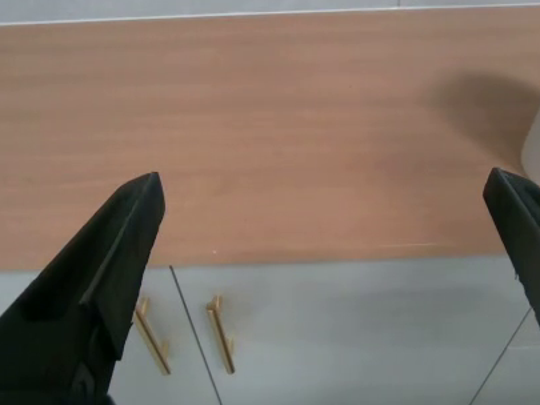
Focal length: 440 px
The estimated depth of the spot at column 234, row 101 from the camera is 23.7 in.
The camera is separated from the spot at column 184, row 309 by 18.7 in.
The spot at column 306, row 323 and the spot at column 364, row 168 sit about 7.5 in from each other.
Relative to the camera, the spot at column 227, row 384 sits at a depth of 25.4 in.
Measured from the camera, the spot at column 155, row 9 sits behind the spot at column 306, row 323 by 13.5 in.
The distance between the lens and the spot at column 410, row 263 is 15.8 in.
The estimated depth of the spot at column 364, row 168 from the camera is 18.8 in.
Taking depth into account, the spot at column 227, row 384 and the spot at column 184, row 309 are 9.1 in apart.
